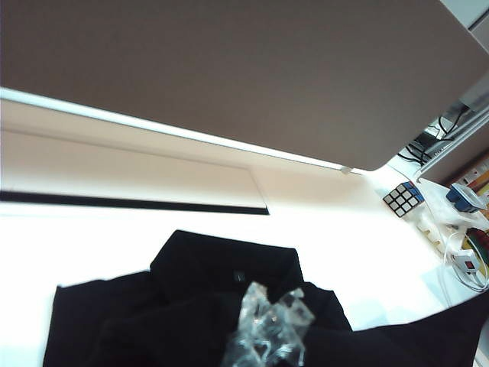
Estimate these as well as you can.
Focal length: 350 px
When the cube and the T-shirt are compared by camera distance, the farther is the cube.
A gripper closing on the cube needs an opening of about 7.4 cm.
